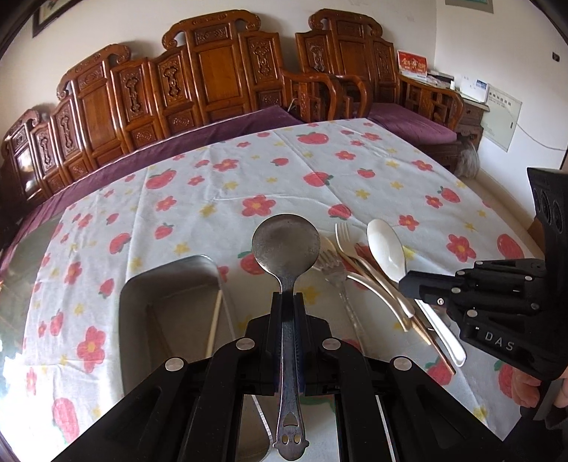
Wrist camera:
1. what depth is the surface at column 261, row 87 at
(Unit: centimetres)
105.1
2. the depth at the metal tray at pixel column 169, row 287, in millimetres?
246
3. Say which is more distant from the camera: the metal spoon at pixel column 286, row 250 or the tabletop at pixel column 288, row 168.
tabletop
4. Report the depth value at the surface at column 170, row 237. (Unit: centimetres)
33.4
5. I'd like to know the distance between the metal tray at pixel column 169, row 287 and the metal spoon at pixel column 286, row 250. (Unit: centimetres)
18.4
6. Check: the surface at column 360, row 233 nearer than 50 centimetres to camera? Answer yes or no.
yes
